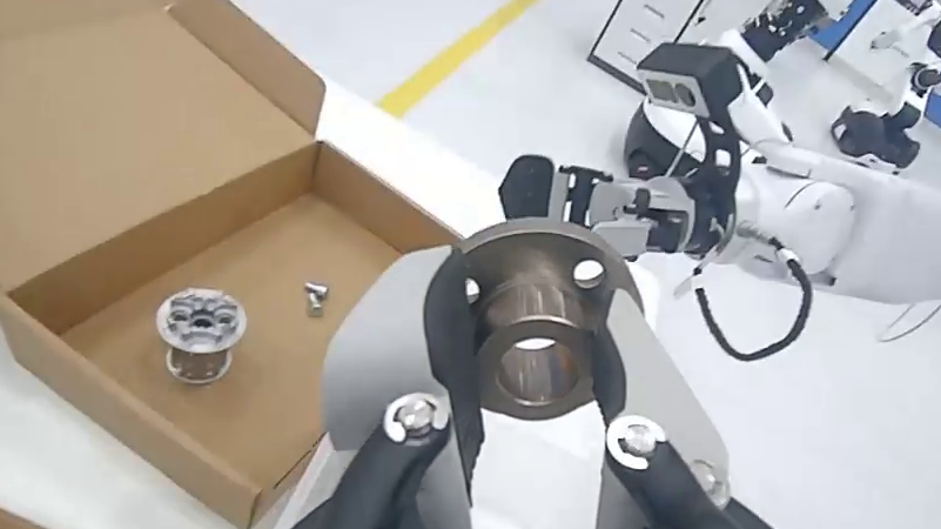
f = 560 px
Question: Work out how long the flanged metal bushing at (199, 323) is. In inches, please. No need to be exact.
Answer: close to 3 inches

